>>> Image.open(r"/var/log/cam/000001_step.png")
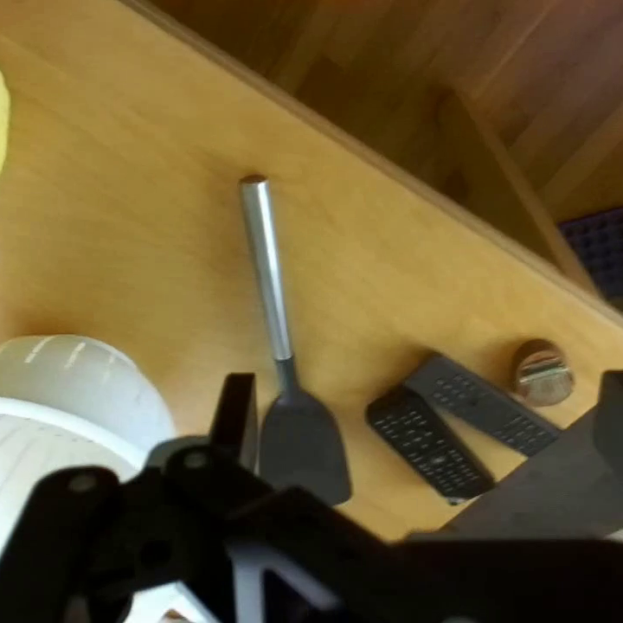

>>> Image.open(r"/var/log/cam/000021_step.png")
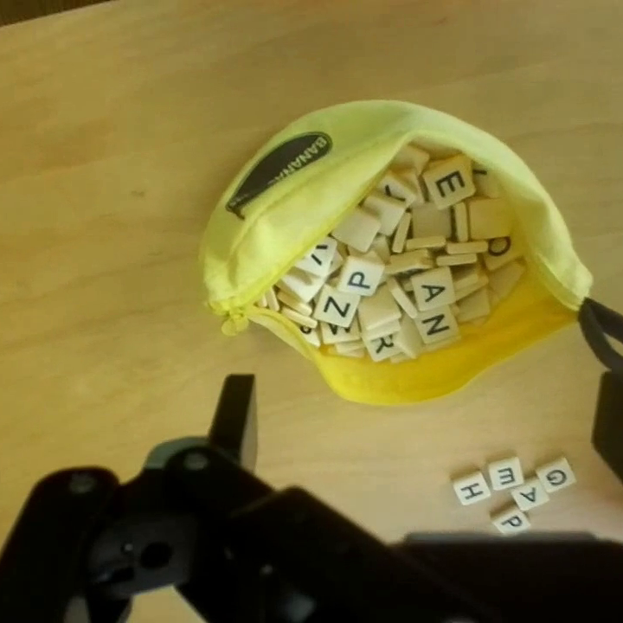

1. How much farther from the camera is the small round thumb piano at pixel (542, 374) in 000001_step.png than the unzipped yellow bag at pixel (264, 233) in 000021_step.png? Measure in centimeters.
31.0 centimeters
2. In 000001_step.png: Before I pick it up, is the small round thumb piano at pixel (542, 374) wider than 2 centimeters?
yes
